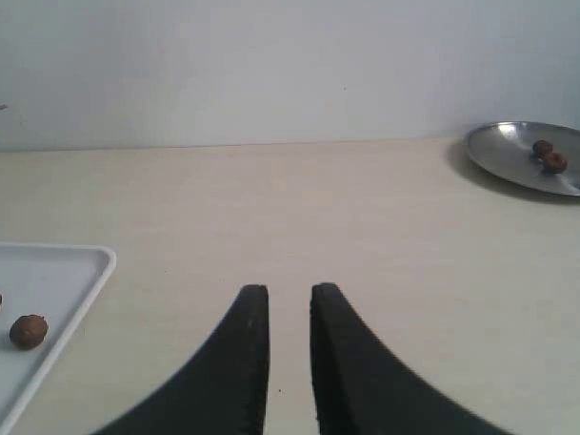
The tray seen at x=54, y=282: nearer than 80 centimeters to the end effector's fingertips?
Yes.
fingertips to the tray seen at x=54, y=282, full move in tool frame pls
Left 20.6 centimeters, down 15.6 centimeters, forward 27.2 centimeters.
